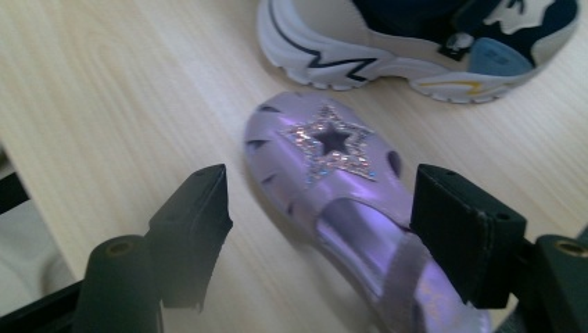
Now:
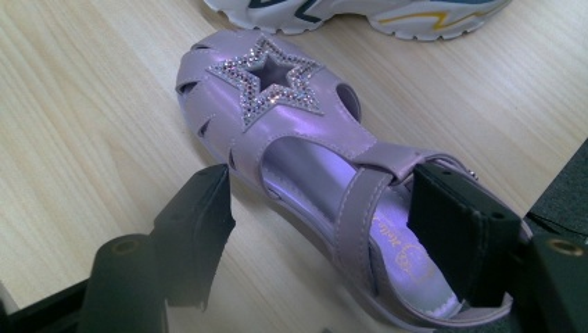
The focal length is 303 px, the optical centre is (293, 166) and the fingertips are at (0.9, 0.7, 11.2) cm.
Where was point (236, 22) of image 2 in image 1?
[293, 77]
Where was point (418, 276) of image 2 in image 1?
[446, 325]
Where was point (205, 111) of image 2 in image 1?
[272, 166]
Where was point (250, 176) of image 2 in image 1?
[305, 225]
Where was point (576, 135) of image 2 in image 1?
out of view
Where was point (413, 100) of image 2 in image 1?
[445, 157]
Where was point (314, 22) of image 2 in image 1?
[360, 81]
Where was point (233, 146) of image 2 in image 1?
[295, 199]
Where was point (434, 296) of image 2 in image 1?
out of view
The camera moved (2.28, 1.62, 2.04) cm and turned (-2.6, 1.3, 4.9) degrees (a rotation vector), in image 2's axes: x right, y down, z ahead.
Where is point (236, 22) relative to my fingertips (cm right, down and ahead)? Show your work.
Same point in image 1: (293, 77)
Lens distortion: small
With the camera's turn undone = (293, 77) rotated by (2.6, -1.3, -4.9) degrees = (278, 62)
Parallax in x = 278 - 236 = 42 px
Pixels from centre = 278 - 293 = -15 px
Depth = (focal length * move right - pixels from centre * move ahead) / parallax = (303 * 2.28 - (-15) * 2.04) / 42 = (690.84 - (-30.6)) / 42 = 721.44 / 42 = 17.2 cm
Right of the camera = (x - centre x) * depth / focal length = (236 - 293) * 17.2 / 303 = -3.2 cm
Down from the camera = (y - centre y) * depth / focal length = (22 - 166) * 17.2 / 303 = -8.2 cm
Offset = (right, down, depth) - fingertips = (-3.2, -8.2, 17.2) - (0.9, 0.7, 11.2) = (-4.1, -8.9, 6.0) cm
Between the fingers? no
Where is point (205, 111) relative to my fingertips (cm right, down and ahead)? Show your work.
Same point in image 1: (272, 166)
Lens distortion: small
With the camera's turn undone = (272, 166) rotated by (2.6, -1.3, -4.9) degrees = (265, 154)
Parallax in x = 265 - 205 = 60 px
Pixels from centre = 265 - 293 = -28 px
Depth = (focal length * move right - pixels from centre * move ahead) / parallax = (303 * 2.28 - (-28) * 2.04) / 60 = (690.84 - (-57.12)) / 60 = 747.96 / 60 = 12.5 cm
Right of the camera = (x - centre x) * depth / focal length = (205 - 293) * 12.5 / 303 = -3.6 cm
Down from the camera = (y - centre y) * depth / focal length = (111 - 166) * 12.5 / 303 = -2.3 cm
Offset = (right, down, depth) - fingertips = (-3.6, -2.3, 12.5) - (0.9, 0.7, 11.2) = (-4.5, -3.0, 1.3) cm
Between the fingers? no
